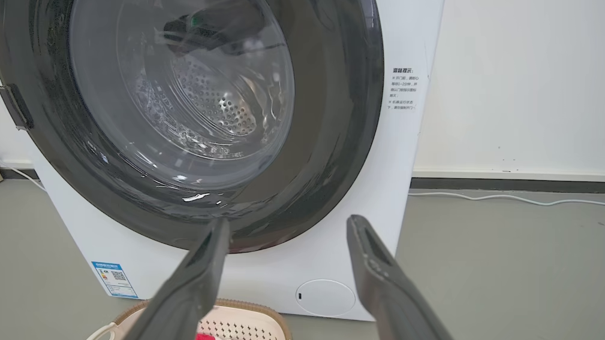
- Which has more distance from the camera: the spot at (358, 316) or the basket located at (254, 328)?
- the spot at (358, 316)
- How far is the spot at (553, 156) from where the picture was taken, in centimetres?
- 86.1 cm
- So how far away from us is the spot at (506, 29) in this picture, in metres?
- 0.707 m
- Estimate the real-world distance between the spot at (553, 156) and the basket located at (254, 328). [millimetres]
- 936 mm
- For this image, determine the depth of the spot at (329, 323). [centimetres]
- 56.3 cm
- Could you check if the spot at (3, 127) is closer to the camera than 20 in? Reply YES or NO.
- NO
